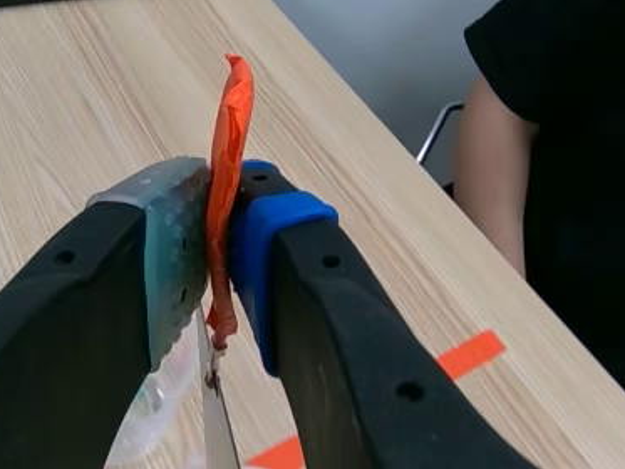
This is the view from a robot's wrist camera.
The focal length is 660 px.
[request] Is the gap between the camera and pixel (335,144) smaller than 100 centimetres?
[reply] yes
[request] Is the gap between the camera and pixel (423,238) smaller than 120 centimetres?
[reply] yes
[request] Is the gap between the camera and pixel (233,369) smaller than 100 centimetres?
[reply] yes
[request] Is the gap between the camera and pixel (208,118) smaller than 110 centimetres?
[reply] yes
